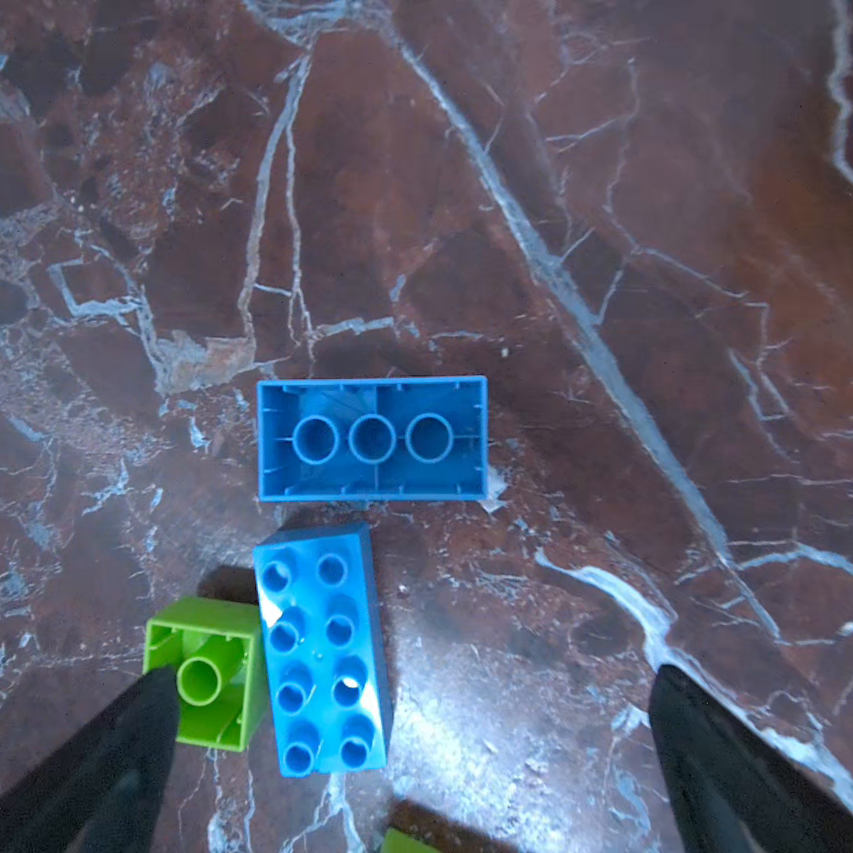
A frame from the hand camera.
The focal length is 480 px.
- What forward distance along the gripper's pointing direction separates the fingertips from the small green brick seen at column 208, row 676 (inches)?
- 1.5 in from the fingertips.
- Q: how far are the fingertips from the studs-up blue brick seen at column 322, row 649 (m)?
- Roughly 0.052 m.
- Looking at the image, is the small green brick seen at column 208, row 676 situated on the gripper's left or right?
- The small green brick seen at column 208, row 676? left.
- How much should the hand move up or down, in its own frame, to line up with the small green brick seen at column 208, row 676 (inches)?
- Shift 1.6 in down.
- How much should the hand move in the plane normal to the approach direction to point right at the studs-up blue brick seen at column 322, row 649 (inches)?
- You'd move 1.0 in left and 1.1 in down.
